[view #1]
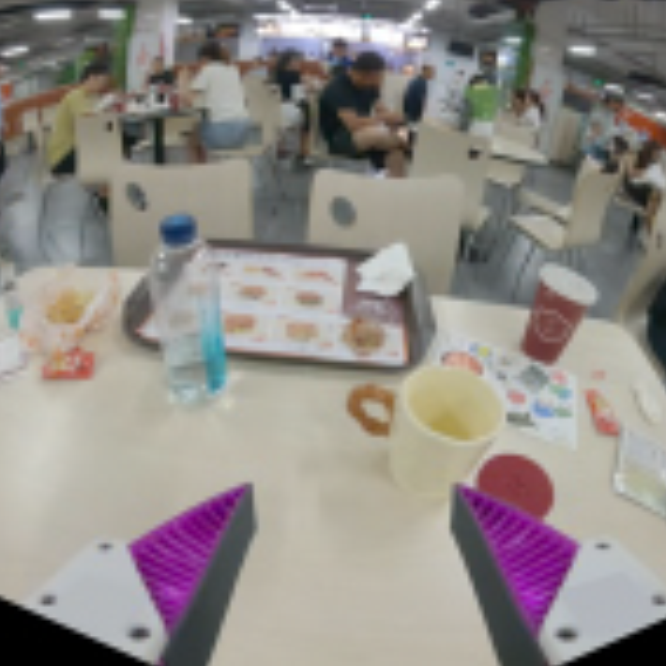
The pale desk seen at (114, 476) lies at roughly 0.346 m from the camera.
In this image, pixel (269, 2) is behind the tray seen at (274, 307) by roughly 4.603 m.
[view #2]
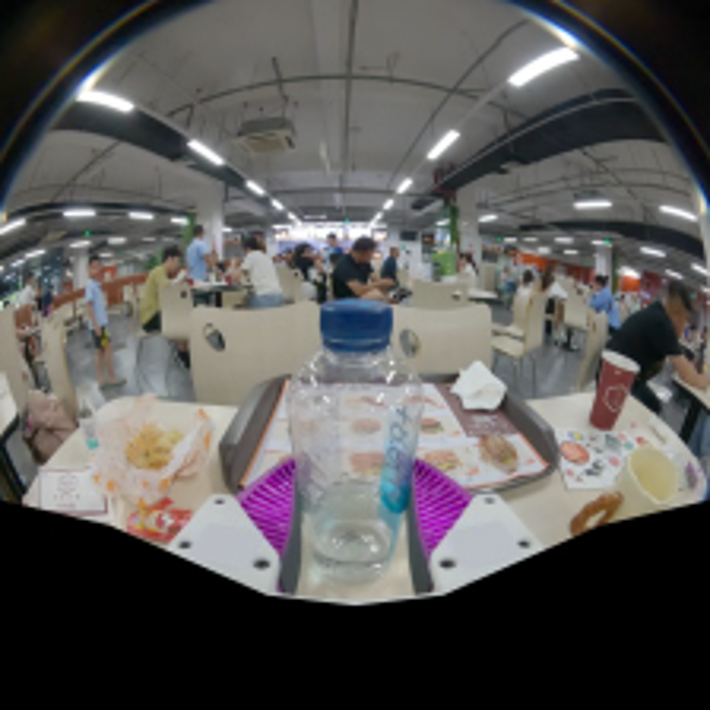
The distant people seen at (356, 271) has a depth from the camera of 2.449 m.
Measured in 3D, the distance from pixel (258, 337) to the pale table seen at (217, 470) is 0.405 m.
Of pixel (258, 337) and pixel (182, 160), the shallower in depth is pixel (258, 337).
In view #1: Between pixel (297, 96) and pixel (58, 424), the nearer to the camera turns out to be pixel (58, 424).
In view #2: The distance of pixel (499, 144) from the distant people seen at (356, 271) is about 3.463 m.
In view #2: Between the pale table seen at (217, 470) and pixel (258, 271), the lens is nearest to the pale table seen at (217, 470).
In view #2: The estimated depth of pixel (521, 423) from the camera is 0.351 m.
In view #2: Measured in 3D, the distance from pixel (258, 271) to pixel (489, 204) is 6.608 m.
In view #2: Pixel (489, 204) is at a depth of 6.026 m.
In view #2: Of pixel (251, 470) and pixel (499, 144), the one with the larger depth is pixel (499, 144).
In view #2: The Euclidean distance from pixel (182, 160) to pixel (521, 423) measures 5.416 m.
